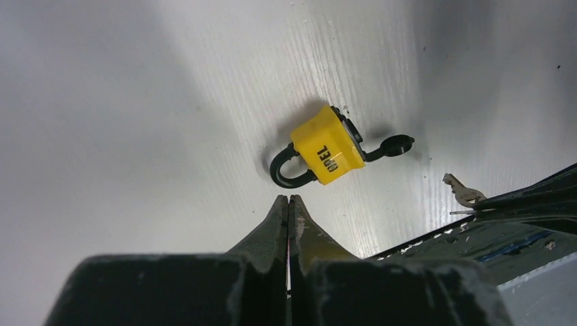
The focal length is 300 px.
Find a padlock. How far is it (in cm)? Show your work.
Position in the image: (327, 138)
Endpoints: (322, 108), (347, 171)
Apparent span = √((347 − 322)² + (171 − 108)²) = 68 px
Real span ≈ 4.7 cm
Depth = focal length × real span ÷ apparent span = 300 × 4.7 ÷ 68 = 20.7 cm
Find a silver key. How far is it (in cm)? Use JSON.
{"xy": [467, 196], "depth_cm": 20.9}
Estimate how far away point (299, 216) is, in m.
0.113
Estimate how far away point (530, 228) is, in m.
0.312
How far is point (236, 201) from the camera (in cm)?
22.5
